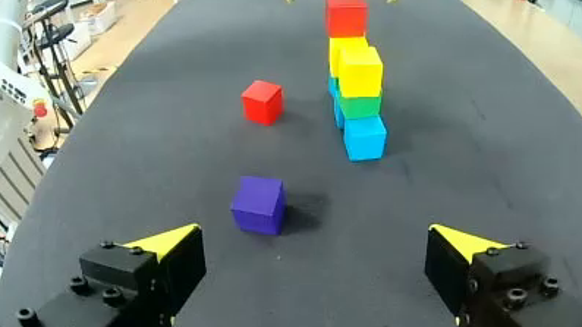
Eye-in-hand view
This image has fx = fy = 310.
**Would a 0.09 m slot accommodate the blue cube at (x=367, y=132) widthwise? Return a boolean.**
True

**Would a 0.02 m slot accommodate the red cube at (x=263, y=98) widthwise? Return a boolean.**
False

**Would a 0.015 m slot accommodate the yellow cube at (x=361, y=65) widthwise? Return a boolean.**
False

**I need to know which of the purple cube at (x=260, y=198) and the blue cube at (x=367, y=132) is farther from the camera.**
The blue cube.

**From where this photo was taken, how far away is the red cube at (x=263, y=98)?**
Roughly 0.290 m.

